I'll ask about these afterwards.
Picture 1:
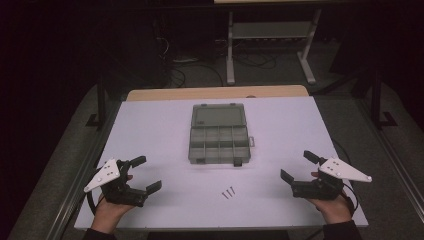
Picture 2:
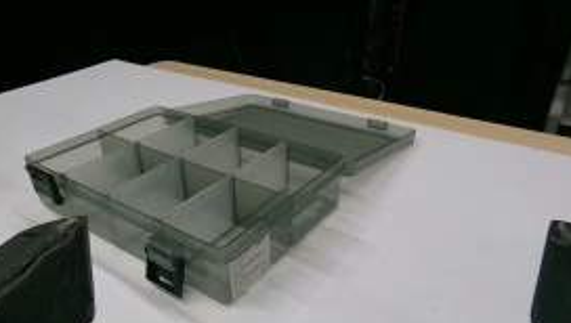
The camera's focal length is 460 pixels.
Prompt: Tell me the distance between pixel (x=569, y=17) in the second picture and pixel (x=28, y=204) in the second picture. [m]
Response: 1.63 metres.

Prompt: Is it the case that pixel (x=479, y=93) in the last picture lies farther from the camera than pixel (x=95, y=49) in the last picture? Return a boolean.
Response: True

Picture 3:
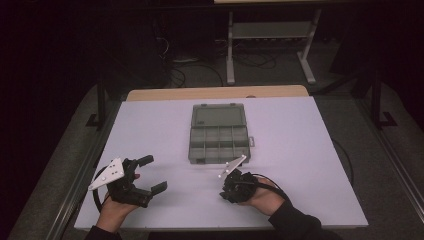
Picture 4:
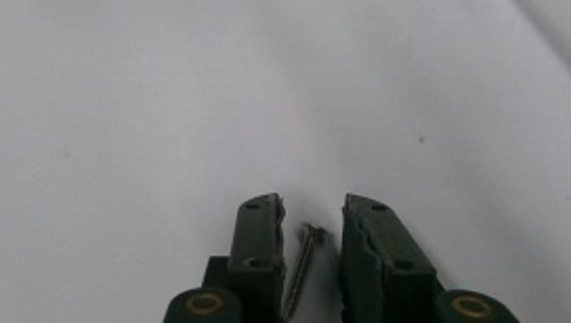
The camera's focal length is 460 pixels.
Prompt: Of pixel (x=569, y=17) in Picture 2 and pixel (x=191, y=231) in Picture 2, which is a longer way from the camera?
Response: Pixel (x=569, y=17) in Picture 2.

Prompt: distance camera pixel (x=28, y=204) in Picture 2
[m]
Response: 0.35 metres.

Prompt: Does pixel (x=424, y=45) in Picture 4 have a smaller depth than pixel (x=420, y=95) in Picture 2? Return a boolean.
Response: True

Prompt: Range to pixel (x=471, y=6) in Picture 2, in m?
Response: 1.43 metres.

